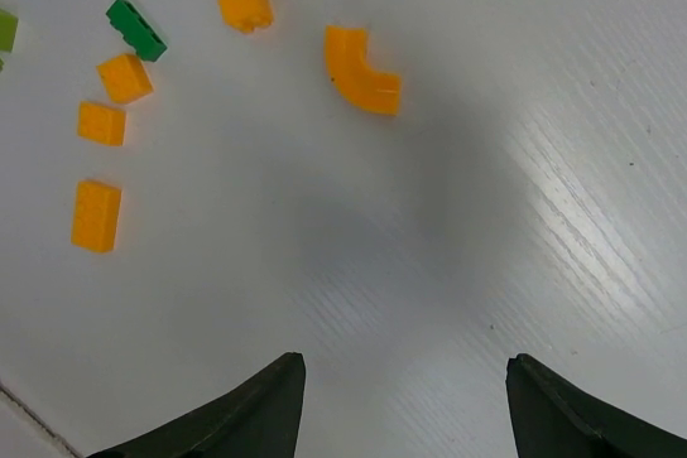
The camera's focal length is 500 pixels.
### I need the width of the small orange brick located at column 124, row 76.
19 mm.

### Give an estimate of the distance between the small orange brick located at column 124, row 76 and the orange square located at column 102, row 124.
24 mm.

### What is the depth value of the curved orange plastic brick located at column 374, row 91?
207 mm.

